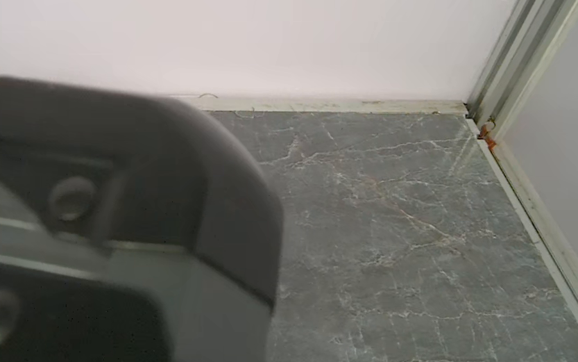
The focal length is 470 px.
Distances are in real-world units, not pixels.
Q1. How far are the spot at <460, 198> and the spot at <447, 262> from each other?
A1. 6.9 cm

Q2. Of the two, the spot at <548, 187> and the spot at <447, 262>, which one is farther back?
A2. The spot at <548, 187>

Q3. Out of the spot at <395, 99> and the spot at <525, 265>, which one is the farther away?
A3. The spot at <395, 99>

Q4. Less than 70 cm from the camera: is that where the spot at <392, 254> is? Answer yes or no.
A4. Yes

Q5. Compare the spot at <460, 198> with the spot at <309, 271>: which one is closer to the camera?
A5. The spot at <309, 271>

